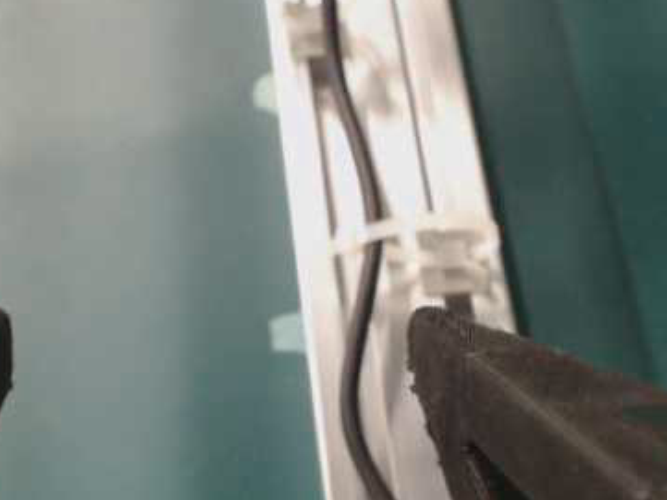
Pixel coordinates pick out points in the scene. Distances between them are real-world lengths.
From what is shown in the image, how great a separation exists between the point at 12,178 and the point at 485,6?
0.570ft

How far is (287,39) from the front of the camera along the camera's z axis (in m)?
0.40

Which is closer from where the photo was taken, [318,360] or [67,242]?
[318,360]

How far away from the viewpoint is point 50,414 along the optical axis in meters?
0.36

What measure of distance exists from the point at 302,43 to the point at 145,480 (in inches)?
5.93

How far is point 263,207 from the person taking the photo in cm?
39.1

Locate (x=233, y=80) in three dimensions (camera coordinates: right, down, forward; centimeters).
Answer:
(-3.4, -5.8, 41.4)

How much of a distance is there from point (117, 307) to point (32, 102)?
86 millimetres

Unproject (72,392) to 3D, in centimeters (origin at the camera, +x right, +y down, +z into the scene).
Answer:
(-7.9, 4.3, 36.1)

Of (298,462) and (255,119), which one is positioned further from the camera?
(255,119)

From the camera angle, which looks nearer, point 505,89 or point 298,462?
point 298,462

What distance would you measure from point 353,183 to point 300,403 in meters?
0.07

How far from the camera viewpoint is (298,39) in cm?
39.5

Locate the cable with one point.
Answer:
[361, 342]

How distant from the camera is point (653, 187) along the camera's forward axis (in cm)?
39.4

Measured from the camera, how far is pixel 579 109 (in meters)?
0.41

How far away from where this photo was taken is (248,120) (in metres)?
0.41

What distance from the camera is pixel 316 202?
0.38m
